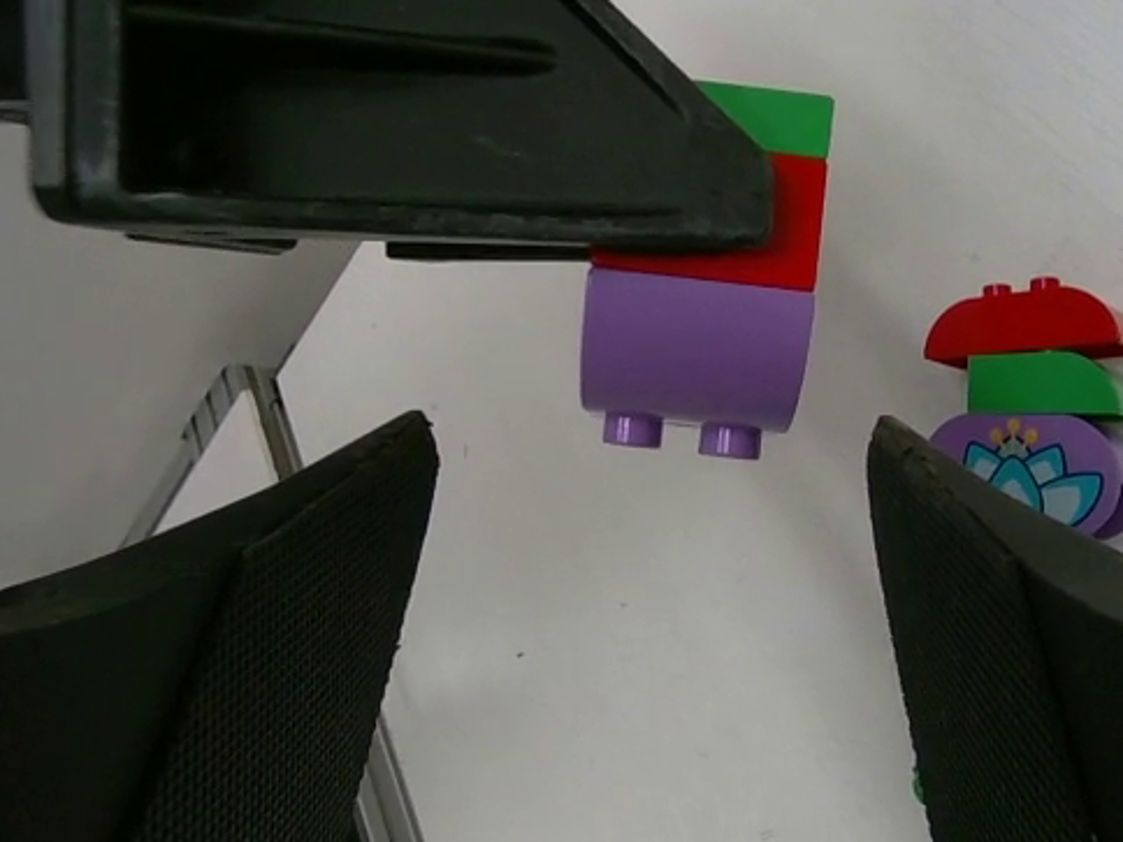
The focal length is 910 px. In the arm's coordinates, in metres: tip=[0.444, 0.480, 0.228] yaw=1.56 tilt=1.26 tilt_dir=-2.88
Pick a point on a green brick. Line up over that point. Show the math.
Green brick: at (1008, 381)
Where the gripper would land: (648, 436)
Error right in the picture ~ -0.003 m
Error up in the picture ~ 0.041 m
Picture right, in the arm's axes = (cos(yaw), sin(yaw)) = (cos(1.56), sin(1.56)) = (0.011, 1.000)
Picture up, in the arm's axes = (-sin(yaw), cos(yaw)) = (-1.000, 0.011)
Move = error right * picture right + error up * picture up = -0.003 * (0.011, 1.000) + 0.041 * (-1.000, 0.011) = (-0.041, -0.003) m
New position = tip + move = (0.444, 0.480) + (-0.041, -0.003) = (0.403, 0.477) m
Length of the move = sqrt((-0.041)**2 + (-0.003)**2) = 0.041 m
Lined up before moving (within 0.02 m)? 0.041 >= 0.02, so no
